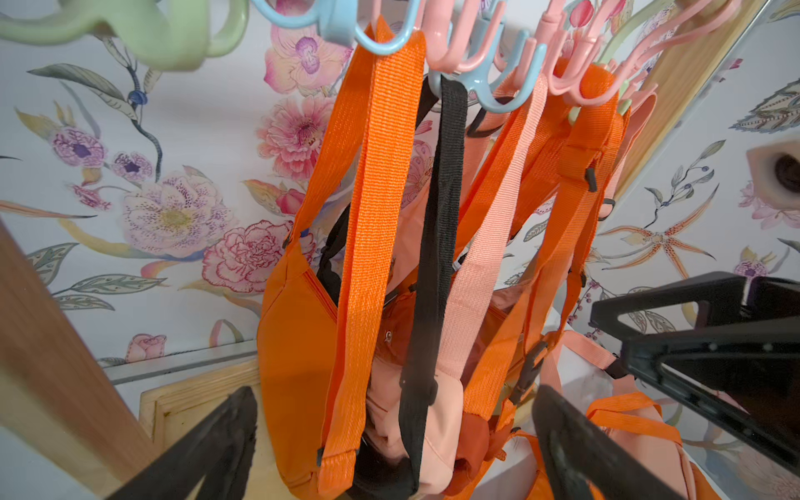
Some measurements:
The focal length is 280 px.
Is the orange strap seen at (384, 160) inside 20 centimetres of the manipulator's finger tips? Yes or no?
yes
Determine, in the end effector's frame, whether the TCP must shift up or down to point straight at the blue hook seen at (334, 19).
up
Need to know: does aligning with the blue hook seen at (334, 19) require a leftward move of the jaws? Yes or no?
yes
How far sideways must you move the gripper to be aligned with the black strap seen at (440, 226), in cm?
right 2.7 centimetres
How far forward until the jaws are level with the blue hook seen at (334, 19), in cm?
6.1 centimetres
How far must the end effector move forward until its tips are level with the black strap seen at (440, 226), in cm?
9.6 centimetres
